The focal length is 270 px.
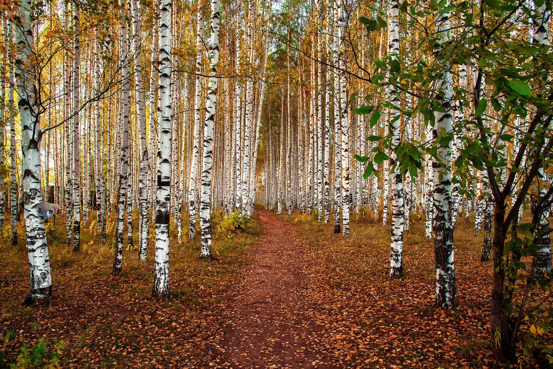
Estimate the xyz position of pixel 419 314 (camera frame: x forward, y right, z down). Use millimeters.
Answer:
(5172, 2711, 2466)

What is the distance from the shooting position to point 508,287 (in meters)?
2.90

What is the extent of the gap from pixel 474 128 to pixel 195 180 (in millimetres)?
10678

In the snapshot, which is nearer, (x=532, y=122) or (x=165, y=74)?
(x=532, y=122)

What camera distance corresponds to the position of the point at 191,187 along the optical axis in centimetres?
1223

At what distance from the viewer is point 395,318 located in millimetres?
5195

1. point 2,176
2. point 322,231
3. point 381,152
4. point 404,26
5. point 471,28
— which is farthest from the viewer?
point 322,231

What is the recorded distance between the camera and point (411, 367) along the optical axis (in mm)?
3885

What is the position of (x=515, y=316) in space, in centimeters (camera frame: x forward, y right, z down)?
(341, 299, 165)

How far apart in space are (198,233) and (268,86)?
15627 mm

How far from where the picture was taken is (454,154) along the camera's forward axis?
378 inches

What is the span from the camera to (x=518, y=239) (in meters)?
2.58

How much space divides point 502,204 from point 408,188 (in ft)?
41.0

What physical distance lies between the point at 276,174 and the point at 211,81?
33.7 m

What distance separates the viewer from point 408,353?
4195 millimetres

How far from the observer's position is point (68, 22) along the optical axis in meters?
9.95

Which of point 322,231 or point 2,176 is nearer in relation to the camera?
point 2,176

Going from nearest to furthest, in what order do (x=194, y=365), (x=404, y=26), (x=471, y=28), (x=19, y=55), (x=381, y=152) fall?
(x=381, y=152) < (x=471, y=28) < (x=404, y=26) < (x=194, y=365) < (x=19, y=55)

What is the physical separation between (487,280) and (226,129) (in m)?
15.8

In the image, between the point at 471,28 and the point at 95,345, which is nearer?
the point at 471,28

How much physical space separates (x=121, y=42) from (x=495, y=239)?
31.0 ft

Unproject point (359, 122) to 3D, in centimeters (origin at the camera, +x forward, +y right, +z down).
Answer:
(1664, 509, -376)

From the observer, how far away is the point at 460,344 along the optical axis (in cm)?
409
